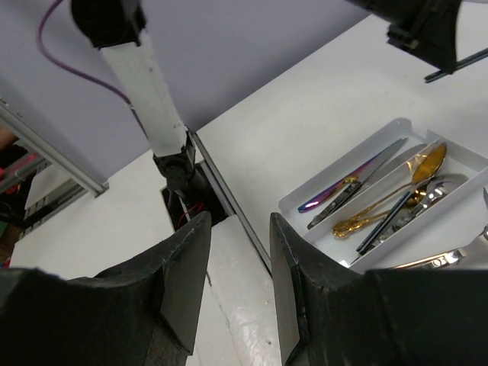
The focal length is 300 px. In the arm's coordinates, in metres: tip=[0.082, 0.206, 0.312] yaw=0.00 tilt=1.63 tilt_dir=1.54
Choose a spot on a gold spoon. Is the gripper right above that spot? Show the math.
Gold spoon: at (431, 163)
Spot straight below the gripper: (356, 360)
Gap right in the image ≈ 0.166 m
Gap up in the image ≈ 0.228 m
Image right, in the arm's axes = (cos(yaw), sin(yaw)) = (cos(0.00), sin(0.00)) = (1.000, 0.000)
Image up, in the arm's axes = (-sin(yaw), cos(yaw)) = (0.000, 1.000)
Move = gap right × image right + gap up × image up = 0.166 × (1.000, 0.000) + 0.228 × (0.000, 1.000) = (0.166, 0.228) m
New position = tip + move = (0.082, 0.206) + (0.166, 0.228) = (0.248, 0.434) m
Length of the move = √(0.166² + 0.228²) = 0.282 m
Lined up (within 0.02 m)? 0.282 ≥ 0.02, so no
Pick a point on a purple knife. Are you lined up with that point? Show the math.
Purple knife: at (351, 180)
Spot straight below the gripper: (356, 360)
Gap right in the image ≈ 0.052 m
Gap up in the image ≈ 0.256 m
Image right, in the arm's axes = (cos(yaw), sin(yaw)) = (cos(0.00), sin(0.00)) = (1.000, 0.000)
Image up, in the arm's axes = (-sin(yaw), cos(yaw)) = (0.000, 1.000)
Move = gap right × image right + gap up × image up = 0.052 × (1.000, 0.000) + 0.256 × (0.000, 1.000) = (0.052, 0.256) m
New position = tip + move = (0.082, 0.206) + (0.052, 0.256) = (0.134, 0.462) m
Length of the move = √(0.052² + 0.256²) = 0.261 m
Lined up (within 0.02 m)? 0.261 ≥ 0.02, so no
